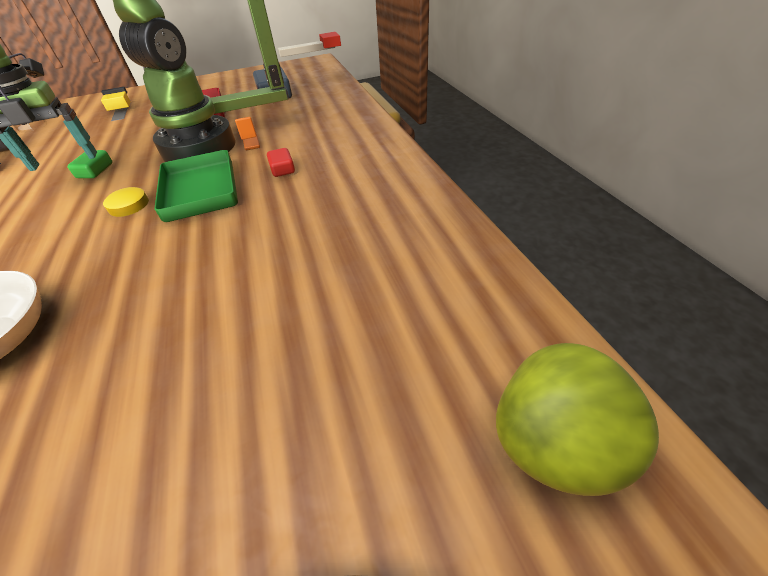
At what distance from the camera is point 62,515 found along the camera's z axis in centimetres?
36.1

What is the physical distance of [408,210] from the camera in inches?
26.34

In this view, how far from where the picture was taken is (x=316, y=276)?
0.567 metres

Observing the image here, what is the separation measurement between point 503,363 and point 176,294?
474 mm

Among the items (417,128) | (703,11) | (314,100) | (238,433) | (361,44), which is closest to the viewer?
(238,433)

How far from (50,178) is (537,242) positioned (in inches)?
68.24

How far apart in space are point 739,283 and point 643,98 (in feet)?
2.918

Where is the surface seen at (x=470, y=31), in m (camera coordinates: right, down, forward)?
(0.633, -1.877, 2.735)

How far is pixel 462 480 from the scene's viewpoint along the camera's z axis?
0.360 m

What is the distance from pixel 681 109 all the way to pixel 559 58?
776 millimetres

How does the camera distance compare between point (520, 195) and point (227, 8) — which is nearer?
point (520, 195)

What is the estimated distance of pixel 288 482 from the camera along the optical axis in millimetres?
369

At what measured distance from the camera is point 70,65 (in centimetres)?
153.6

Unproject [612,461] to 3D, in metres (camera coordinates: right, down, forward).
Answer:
(0.171, 0.130, 0.280)

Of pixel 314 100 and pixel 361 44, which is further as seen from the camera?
pixel 361 44

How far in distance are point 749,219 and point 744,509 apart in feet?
5.237

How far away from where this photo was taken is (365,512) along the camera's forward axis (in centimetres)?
34.7

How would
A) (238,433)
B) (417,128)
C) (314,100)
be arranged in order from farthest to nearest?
(417,128) → (314,100) → (238,433)

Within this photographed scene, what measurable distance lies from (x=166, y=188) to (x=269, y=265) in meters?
0.358

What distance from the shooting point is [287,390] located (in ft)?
1.437

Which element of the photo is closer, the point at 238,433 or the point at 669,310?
the point at 238,433

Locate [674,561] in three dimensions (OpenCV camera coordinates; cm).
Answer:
(24.0, 22.6, 30.9)

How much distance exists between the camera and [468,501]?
1.141ft
